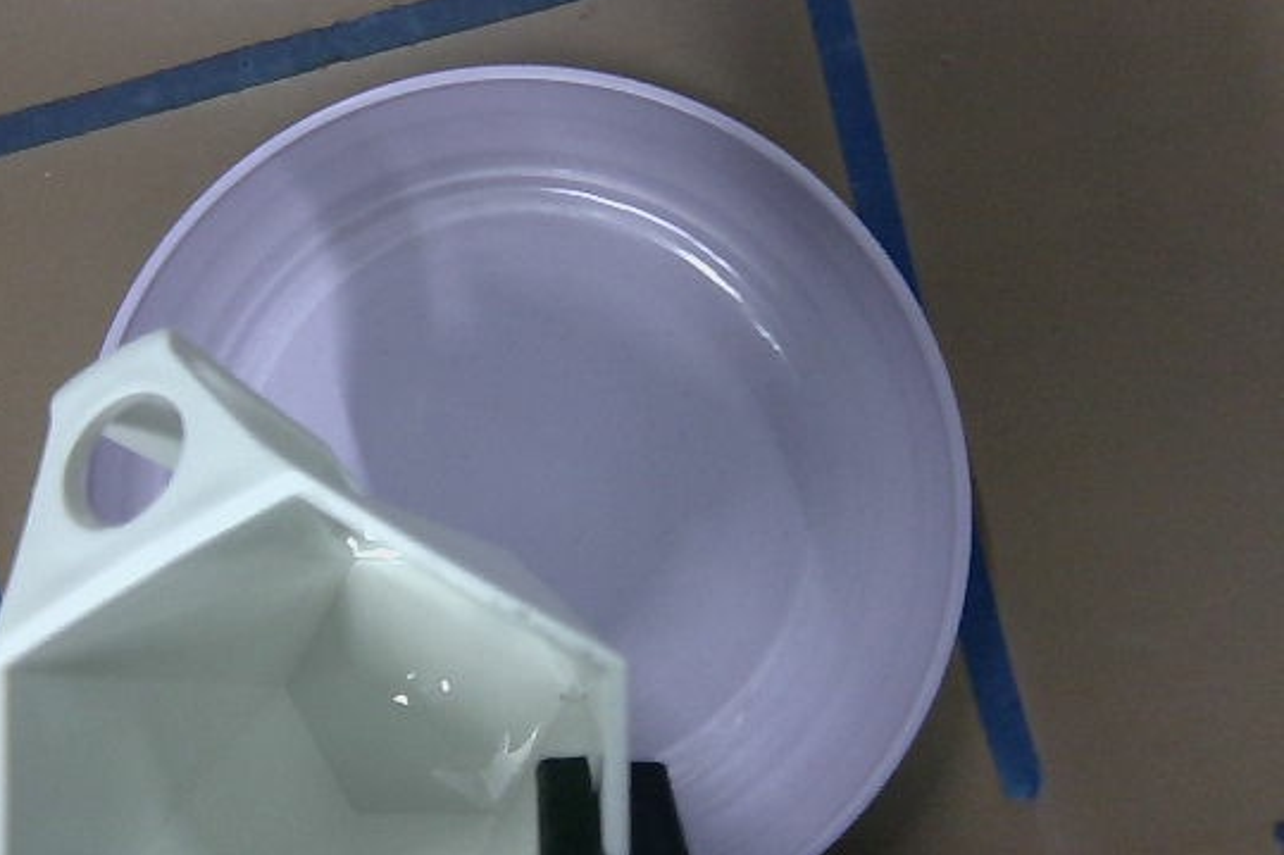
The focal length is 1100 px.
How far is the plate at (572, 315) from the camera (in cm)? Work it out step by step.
Real size ≈ 18.4 cm
Edges: (300, 123), (938, 682)
Apparent size = √((938 − 300)² + (682 − 123)²) = 848 px
Distance from the camera = focal length × real size / apparent size = 1100 × 18.4 / 848 = 23.9 cm
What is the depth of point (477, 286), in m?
0.262
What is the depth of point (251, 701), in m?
0.193
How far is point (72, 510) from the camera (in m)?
0.144
